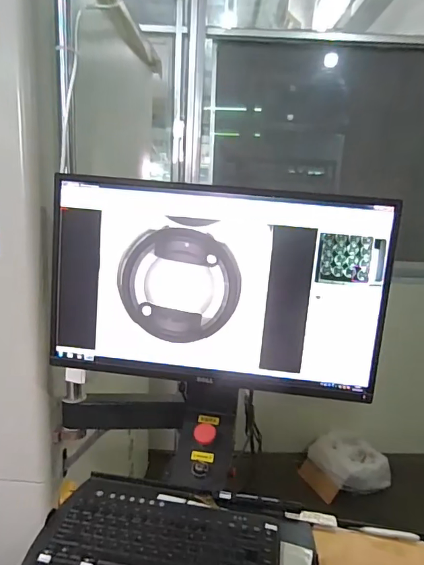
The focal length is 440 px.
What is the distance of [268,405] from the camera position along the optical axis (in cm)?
217.4

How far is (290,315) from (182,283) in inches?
7.17

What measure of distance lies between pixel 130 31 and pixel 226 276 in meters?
0.939

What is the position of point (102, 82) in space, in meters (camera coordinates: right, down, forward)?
(-0.297, -0.542, 1.237)

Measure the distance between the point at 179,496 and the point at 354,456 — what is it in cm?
146.0

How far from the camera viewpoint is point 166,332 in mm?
731

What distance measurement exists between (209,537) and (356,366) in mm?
341

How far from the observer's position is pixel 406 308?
8.136 ft

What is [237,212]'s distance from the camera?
0.701 metres

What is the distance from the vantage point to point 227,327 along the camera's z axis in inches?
28.20

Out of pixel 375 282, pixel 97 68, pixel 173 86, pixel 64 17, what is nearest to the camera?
pixel 375 282

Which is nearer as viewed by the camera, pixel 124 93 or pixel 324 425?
pixel 124 93

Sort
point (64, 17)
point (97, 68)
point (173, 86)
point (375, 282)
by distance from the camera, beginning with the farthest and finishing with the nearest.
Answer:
1. point (173, 86)
2. point (97, 68)
3. point (64, 17)
4. point (375, 282)

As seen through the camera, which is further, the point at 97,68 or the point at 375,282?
the point at 97,68

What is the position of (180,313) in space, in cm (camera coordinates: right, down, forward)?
(-5.2, 5.3, 72.3)

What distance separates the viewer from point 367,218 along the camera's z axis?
0.677 meters

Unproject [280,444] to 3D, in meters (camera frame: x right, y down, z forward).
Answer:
(0.355, 0.833, 2.178)

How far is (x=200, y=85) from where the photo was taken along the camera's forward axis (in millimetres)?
1857

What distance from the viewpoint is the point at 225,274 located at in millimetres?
707

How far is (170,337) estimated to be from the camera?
73.2 centimetres

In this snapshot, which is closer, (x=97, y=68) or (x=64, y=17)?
(x=64, y=17)

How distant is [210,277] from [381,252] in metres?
0.269

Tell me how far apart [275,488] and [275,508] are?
145.3 cm
